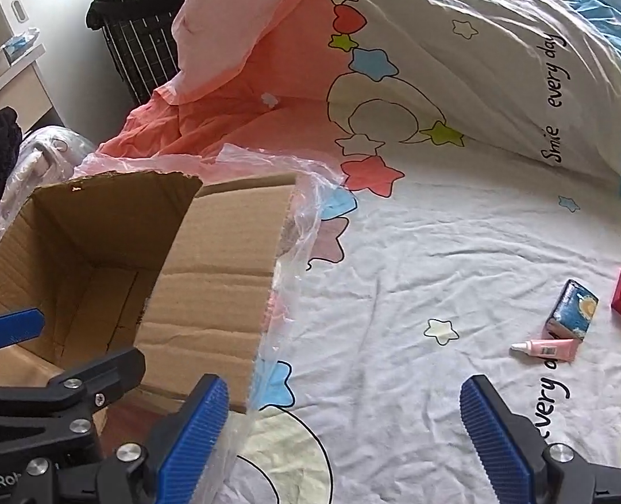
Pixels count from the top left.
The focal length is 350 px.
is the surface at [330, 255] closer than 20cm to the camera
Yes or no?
no
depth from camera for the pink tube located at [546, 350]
27.6cm
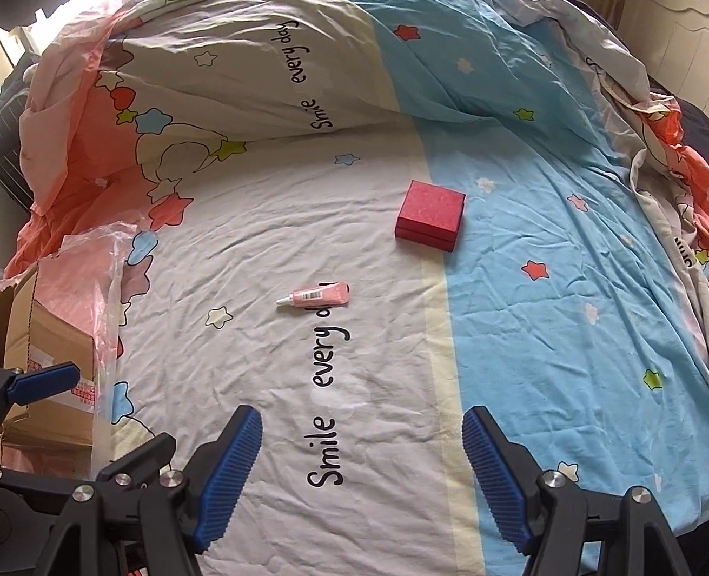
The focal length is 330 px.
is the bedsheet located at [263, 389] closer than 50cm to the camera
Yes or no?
yes
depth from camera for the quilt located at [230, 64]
38.6cm
